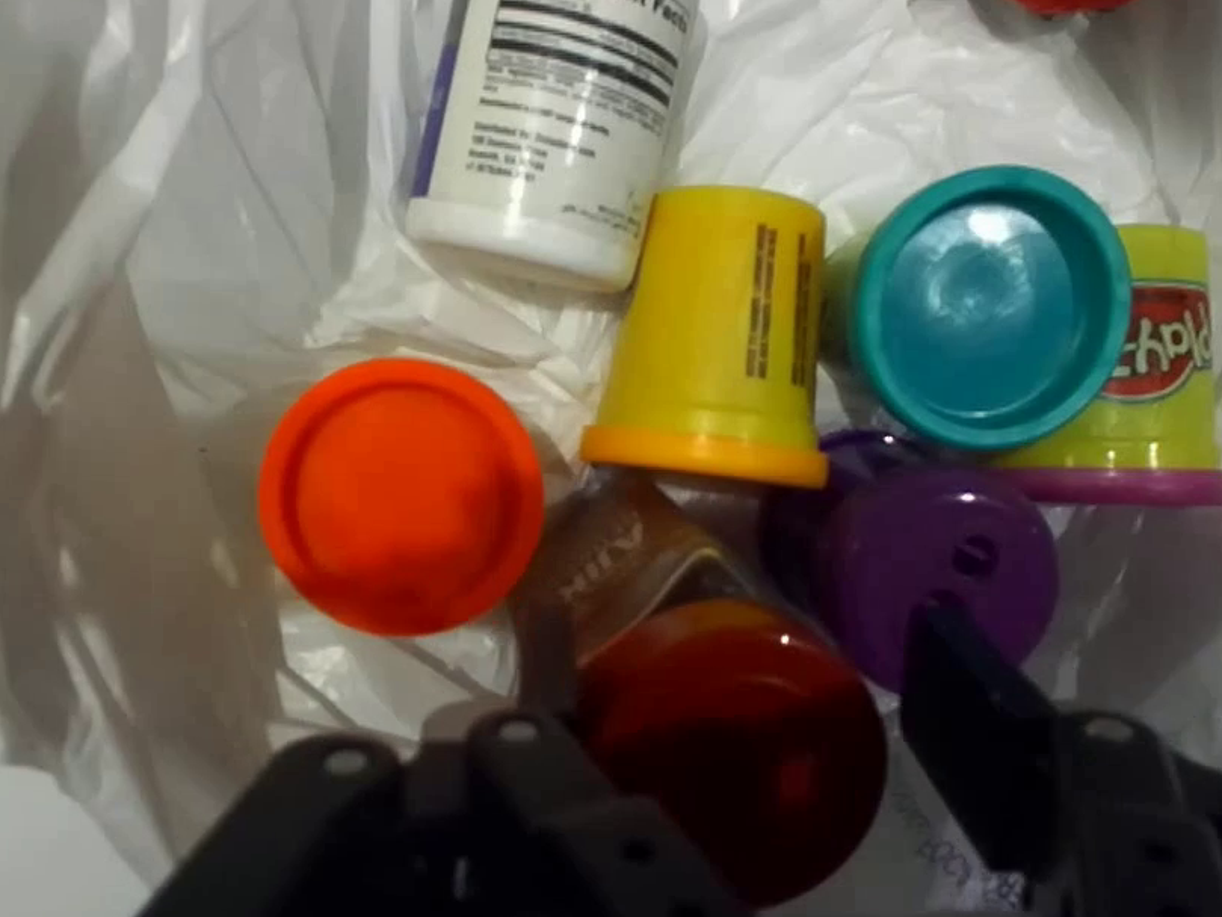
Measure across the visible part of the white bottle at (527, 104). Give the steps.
Physical size ≈ 4.4 cm
Edge pixels: (436, 84), (670, 136)
Size in pixels = √((670 − 436)² + (136 − 84)²) = 240 px
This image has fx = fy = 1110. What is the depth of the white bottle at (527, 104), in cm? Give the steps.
Distance from the camera = focal length × physical size / size in pixels = 1110 × 4.4 / 240 = 20.4 cm
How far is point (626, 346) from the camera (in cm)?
22.1
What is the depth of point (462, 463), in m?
0.20
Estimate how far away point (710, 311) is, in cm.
21.1
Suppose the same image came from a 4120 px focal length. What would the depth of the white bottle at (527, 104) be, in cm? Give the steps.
Distance from the camera = focal length × physical size / size in pixels = 4120 × 4.4 / 240 = 75.5 cm
